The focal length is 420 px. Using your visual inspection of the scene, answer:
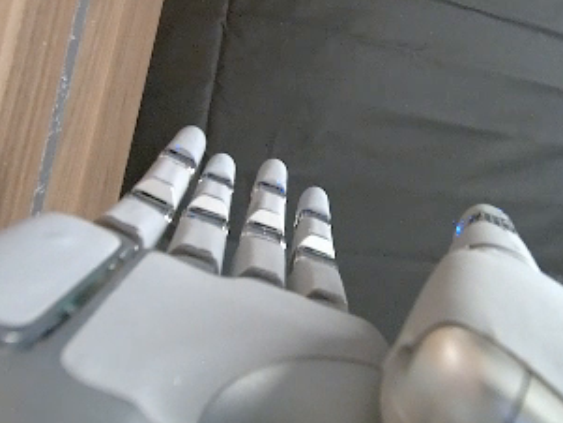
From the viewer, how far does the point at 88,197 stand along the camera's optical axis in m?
0.40

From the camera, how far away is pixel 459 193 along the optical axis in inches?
24.94

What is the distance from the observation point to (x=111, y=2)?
332 mm

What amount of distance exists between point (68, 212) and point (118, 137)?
0.430 ft

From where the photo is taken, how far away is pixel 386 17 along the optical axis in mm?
589

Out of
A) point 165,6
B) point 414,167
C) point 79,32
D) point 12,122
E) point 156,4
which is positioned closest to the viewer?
point 12,122

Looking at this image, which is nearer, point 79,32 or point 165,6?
point 79,32

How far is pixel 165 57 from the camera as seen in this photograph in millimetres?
553

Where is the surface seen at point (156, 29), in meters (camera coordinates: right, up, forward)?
(-0.160, 0.218, 0.530)

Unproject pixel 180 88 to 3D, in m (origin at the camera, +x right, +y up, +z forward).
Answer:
(-0.134, 0.153, 0.556)

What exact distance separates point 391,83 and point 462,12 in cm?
15.8

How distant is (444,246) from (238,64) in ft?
1.30

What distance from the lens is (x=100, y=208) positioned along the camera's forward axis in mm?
452

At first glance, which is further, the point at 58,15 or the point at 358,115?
the point at 358,115

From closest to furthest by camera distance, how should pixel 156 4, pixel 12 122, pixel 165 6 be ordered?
1. pixel 12 122
2. pixel 156 4
3. pixel 165 6

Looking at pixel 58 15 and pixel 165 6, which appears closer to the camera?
pixel 58 15

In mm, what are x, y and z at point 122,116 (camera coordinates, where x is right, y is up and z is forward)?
(-174, 98, 463)

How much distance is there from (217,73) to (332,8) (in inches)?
7.34

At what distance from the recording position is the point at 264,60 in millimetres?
568

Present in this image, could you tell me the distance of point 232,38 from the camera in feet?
1.84

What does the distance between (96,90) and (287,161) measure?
0.932ft

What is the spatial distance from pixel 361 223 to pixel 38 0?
476mm

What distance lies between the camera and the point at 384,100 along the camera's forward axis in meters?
0.60
